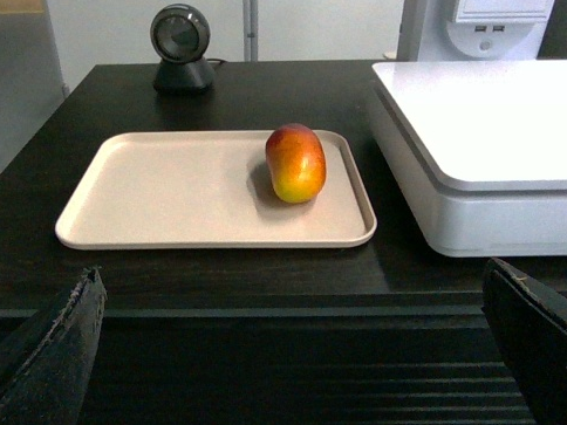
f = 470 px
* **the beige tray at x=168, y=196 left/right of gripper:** left
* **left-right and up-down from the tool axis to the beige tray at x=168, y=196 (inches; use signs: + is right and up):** [-3.6, -8.2]
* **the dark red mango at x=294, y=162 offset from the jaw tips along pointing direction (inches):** 12.7
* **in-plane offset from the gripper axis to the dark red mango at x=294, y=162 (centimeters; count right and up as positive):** [3.8, -15.9]
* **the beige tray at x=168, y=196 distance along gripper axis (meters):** 0.340
